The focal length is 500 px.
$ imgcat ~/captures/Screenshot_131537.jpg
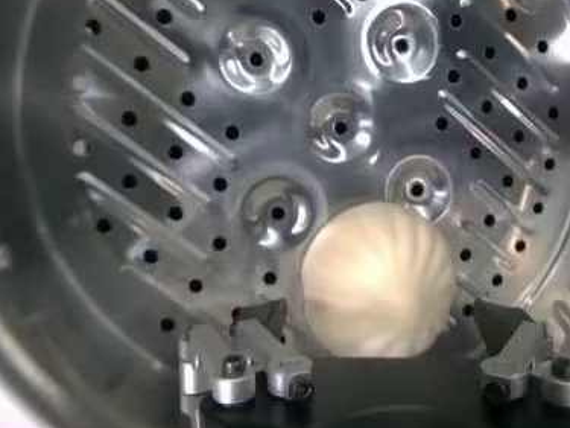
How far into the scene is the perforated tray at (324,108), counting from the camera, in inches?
9.4 inches
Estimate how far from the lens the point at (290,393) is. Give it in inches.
5.6 inches
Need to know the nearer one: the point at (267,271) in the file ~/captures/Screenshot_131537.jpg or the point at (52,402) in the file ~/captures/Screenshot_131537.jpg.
the point at (52,402) in the file ~/captures/Screenshot_131537.jpg
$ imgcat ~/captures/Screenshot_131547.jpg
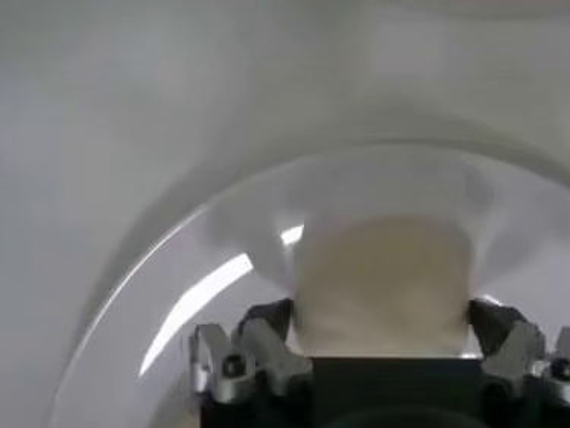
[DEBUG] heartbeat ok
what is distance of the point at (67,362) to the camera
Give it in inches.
10.5 inches
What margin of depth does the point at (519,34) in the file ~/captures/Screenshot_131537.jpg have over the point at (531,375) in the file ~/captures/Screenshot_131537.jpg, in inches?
3.8 inches
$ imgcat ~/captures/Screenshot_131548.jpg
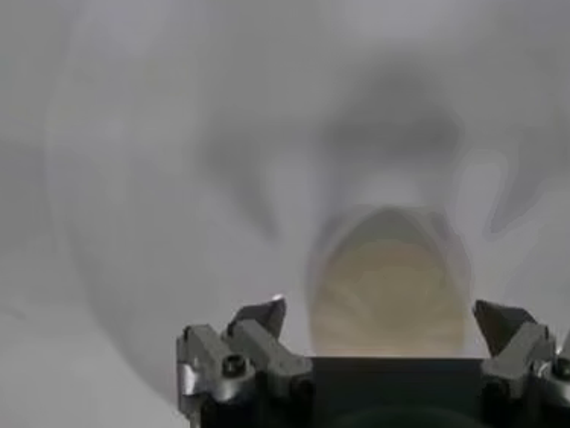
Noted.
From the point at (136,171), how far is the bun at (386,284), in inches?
5.6 inches
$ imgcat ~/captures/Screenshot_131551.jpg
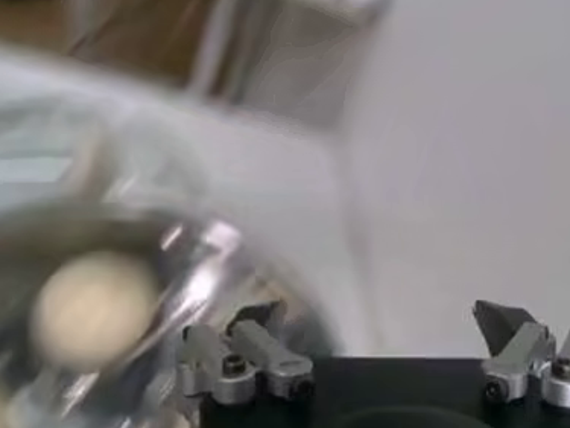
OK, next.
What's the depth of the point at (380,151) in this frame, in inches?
29.4 inches
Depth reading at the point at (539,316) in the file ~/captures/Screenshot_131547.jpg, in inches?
8.8 inches
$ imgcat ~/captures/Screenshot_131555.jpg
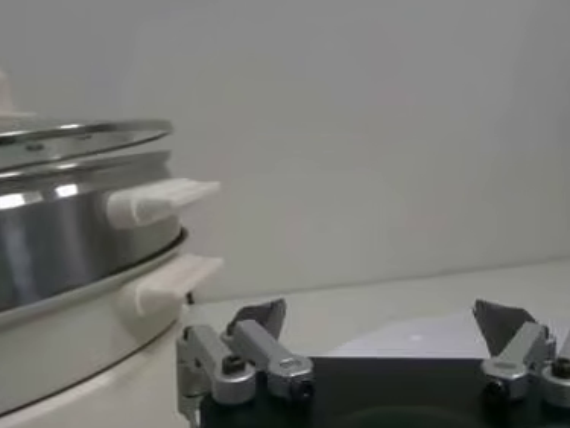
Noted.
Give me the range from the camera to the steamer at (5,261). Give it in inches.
11.6 inches
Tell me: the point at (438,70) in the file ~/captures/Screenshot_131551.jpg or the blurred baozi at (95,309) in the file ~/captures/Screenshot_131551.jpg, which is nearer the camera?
the blurred baozi at (95,309) in the file ~/captures/Screenshot_131551.jpg
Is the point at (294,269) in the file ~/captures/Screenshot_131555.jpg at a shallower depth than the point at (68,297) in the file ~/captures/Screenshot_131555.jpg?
nope
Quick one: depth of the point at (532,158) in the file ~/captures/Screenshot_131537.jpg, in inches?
9.9 inches
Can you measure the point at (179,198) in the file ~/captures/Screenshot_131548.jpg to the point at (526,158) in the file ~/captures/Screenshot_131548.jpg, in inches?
7.3 inches
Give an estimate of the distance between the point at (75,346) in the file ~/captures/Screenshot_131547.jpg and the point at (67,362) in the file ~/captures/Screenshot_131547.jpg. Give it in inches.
0.3 inches
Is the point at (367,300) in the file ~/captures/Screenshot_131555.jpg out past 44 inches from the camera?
nope
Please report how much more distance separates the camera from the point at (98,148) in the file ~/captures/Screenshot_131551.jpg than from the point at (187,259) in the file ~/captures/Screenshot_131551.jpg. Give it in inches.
8.7 inches
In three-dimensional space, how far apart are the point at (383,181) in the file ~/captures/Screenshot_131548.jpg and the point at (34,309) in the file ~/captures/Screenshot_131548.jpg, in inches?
7.8 inches
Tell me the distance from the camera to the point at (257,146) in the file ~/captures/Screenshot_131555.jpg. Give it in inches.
26.2 inches
